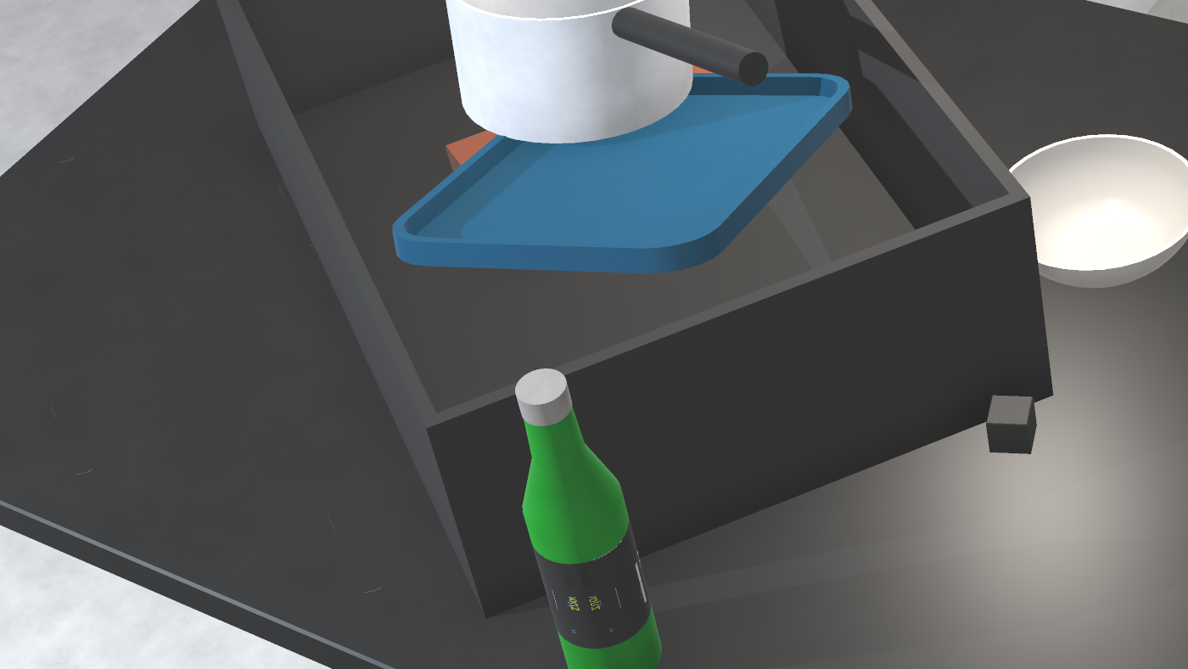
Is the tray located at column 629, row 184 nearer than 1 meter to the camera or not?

no

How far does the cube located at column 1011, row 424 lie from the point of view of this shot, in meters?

The cube located at column 1011, row 424 lies at roughly 1.86 meters from the camera.

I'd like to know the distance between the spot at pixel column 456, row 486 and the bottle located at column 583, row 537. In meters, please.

The distance of the spot at pixel column 456, row 486 from the bottle located at column 583, row 537 is about 0.11 meters.

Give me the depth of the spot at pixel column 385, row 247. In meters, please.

The spot at pixel column 385, row 247 has a depth from the camera of 2.16 meters.

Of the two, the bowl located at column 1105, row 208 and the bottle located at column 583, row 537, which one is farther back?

From the camera's viewpoint, the farther of the bowl located at column 1105, row 208 and the bottle located at column 583, row 537 is the bowl.

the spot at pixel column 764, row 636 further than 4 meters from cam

no

